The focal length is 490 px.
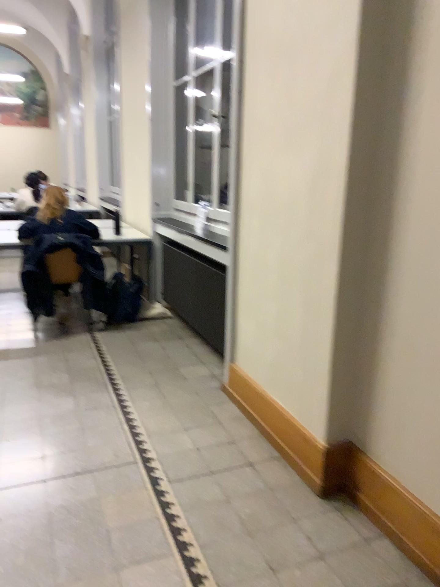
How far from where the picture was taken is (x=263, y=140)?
93.0 inches

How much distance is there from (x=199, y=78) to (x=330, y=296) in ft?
9.76

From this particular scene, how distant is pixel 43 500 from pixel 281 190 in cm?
167

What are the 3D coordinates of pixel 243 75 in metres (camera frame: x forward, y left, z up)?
(2.51, -0.12, 1.09)

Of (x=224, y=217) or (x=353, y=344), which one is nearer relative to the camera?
(x=353, y=344)

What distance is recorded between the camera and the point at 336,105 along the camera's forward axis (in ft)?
5.95

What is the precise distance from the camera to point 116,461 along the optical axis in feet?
7.40

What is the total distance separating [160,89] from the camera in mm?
4395

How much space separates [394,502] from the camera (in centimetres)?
178

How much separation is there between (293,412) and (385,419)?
51 cm

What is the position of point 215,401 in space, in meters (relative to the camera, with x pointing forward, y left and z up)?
(2.87, 0.02, -0.67)

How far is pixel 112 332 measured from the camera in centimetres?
407

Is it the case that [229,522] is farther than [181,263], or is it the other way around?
[181,263]

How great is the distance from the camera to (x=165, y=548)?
1.75 m

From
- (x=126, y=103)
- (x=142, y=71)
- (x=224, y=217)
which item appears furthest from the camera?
(x=126, y=103)

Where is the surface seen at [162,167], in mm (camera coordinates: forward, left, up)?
(4371, 507, 1075)

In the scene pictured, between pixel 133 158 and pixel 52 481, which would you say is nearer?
pixel 52 481

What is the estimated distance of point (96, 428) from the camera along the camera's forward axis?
253 centimetres

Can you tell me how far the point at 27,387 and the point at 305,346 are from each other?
5.97 feet

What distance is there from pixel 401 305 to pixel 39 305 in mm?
2987

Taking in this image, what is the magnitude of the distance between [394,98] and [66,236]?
2894 millimetres

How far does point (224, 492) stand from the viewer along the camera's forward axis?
206 cm

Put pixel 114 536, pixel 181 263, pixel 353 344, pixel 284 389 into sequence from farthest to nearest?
pixel 181 263
pixel 284 389
pixel 353 344
pixel 114 536
